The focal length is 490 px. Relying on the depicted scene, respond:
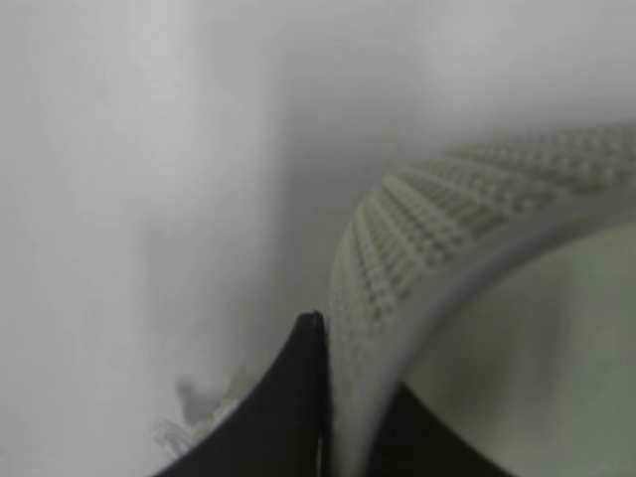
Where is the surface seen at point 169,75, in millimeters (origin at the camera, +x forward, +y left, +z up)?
(163, 49, 49)

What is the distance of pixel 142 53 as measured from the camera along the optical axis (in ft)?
0.525

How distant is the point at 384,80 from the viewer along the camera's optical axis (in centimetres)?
17.0

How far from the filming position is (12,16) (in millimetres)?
153

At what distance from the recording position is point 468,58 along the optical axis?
6.73 inches

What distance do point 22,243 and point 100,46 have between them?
0.076 meters

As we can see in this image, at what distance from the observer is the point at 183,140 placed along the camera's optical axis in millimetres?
171

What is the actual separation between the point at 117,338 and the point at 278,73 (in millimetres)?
119

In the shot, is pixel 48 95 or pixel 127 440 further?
pixel 127 440

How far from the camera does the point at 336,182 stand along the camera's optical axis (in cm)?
18.1

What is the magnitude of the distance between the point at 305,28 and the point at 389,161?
55 millimetres

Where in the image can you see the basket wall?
(397, 269)

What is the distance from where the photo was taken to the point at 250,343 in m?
0.200

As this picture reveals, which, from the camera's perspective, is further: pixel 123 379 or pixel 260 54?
pixel 123 379

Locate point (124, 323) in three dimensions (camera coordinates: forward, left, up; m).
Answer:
(0.192, 0.075, -0.039)

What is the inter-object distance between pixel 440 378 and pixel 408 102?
0.310ft

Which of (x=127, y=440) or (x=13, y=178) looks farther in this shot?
(x=127, y=440)

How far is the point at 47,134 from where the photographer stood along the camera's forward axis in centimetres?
16.5
